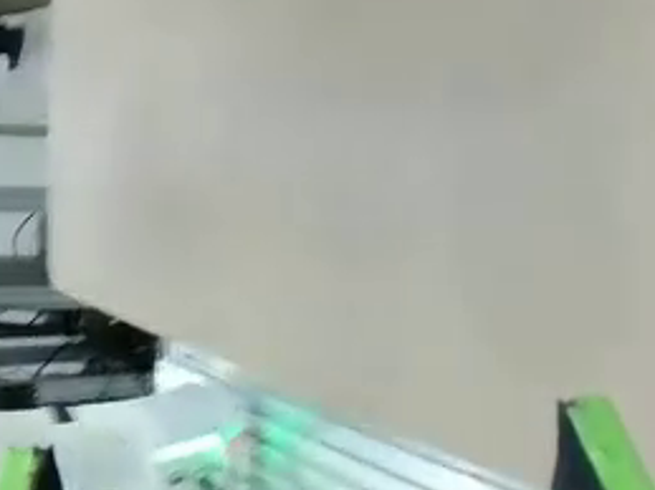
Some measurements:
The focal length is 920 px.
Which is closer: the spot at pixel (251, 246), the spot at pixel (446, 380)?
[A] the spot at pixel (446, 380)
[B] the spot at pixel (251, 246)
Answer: A
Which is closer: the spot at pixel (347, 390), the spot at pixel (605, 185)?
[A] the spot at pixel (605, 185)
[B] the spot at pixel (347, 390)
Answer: A
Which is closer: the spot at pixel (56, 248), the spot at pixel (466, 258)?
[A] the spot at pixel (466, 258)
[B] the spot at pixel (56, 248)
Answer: A
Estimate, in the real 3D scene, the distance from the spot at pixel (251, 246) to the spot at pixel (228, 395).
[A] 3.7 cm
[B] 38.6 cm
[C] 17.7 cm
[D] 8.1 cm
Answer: B
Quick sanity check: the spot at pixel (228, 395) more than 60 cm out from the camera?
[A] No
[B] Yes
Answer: B
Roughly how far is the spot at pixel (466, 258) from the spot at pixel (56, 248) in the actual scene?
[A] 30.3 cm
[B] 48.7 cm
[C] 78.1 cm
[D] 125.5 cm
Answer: C
